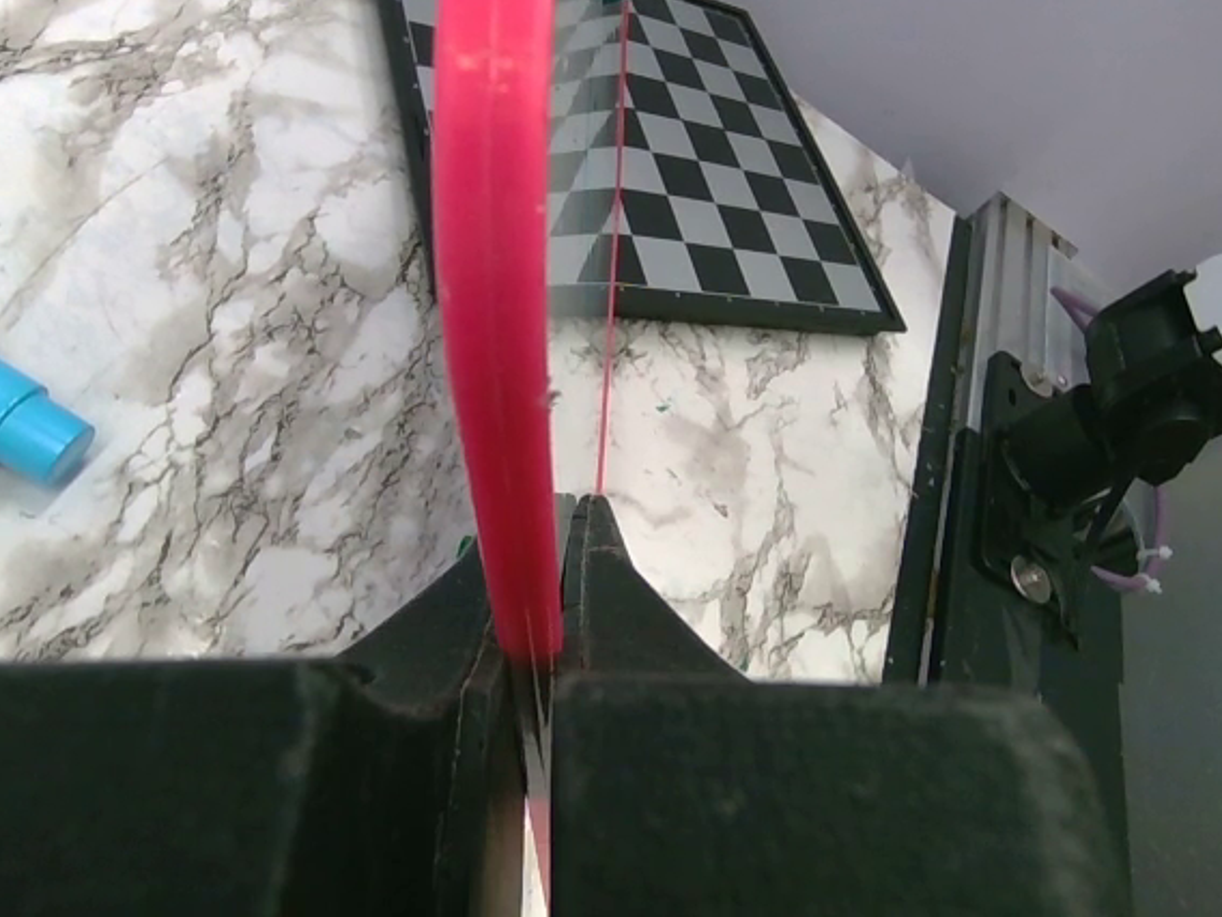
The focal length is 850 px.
What's the distance from my viewpoint to the cap near [37, 440]? Measure in centimeters. No need to be exact. Number only.
Answer:
28
How wide does the cap near [37, 440] measure? Measure in centimeters. No need to be exact. Number only.
Answer:
3
How far into the scene is the chessboard near [732, 229], counting from the camera? Measure in centimeters. No need to be exact. Number only.
Answer:
51
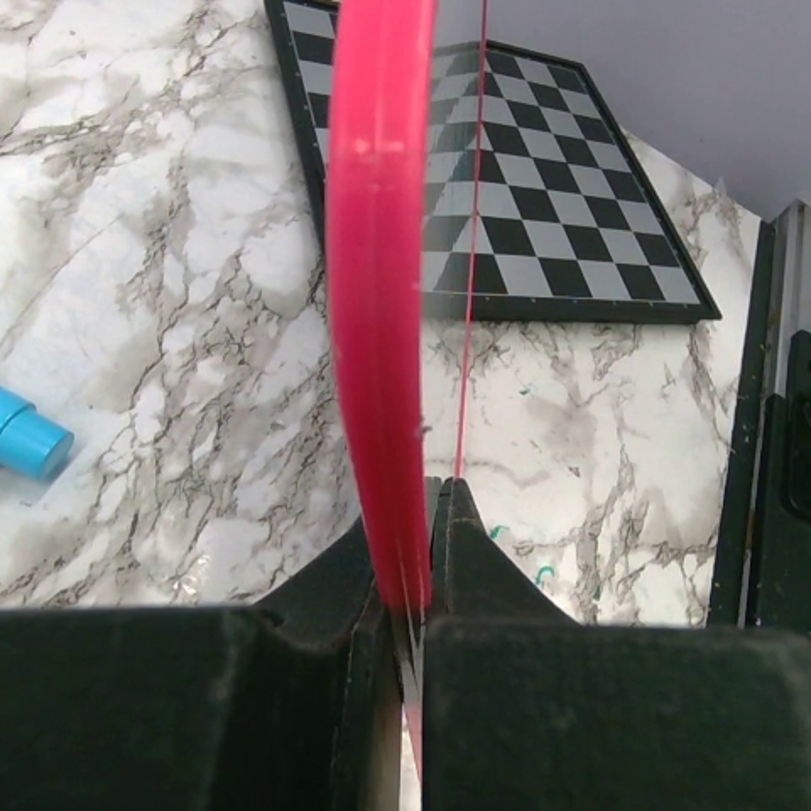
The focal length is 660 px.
What's the distance from my viewpoint to the cap near [31, 443]? Measure in centimeters. No need to be exact. Number only.
Answer:
28
